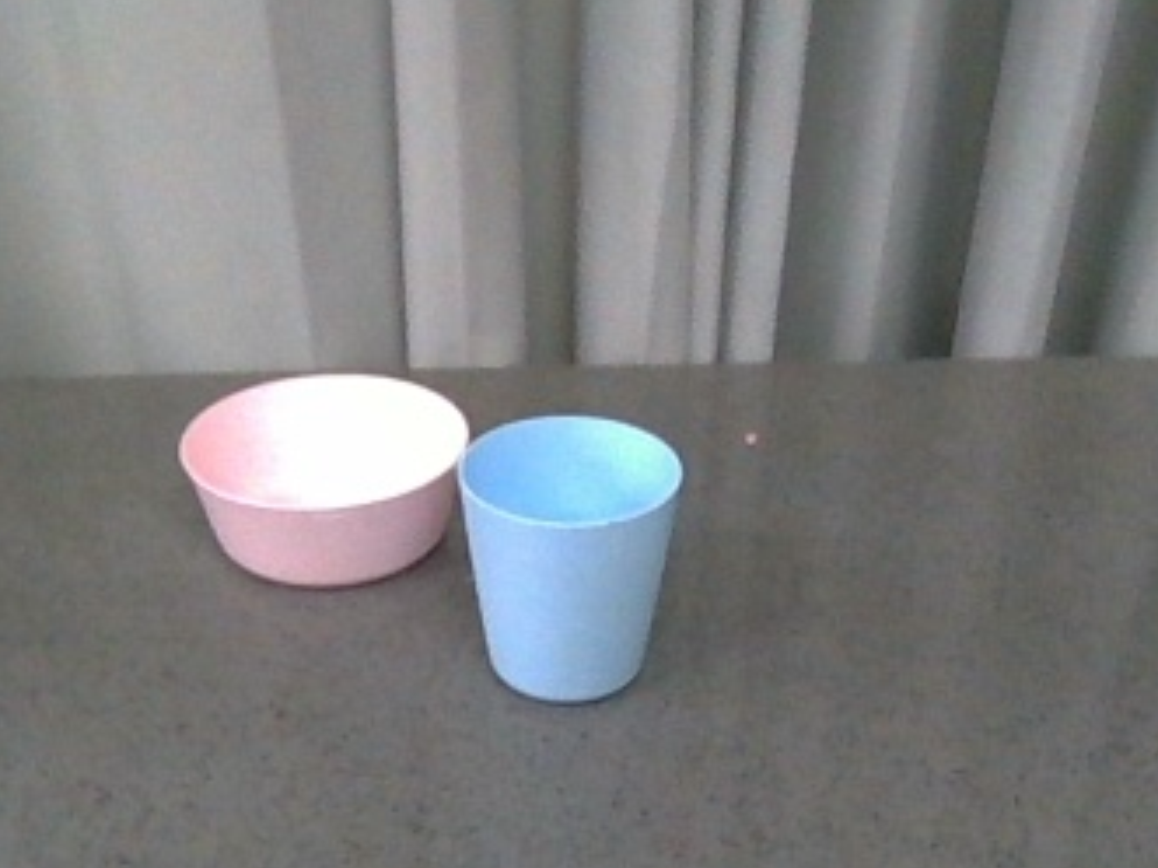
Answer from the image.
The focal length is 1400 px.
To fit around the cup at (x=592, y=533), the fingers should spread 2.5in.
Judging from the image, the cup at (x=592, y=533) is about 4.0in long.
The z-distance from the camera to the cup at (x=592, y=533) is 17.7in.
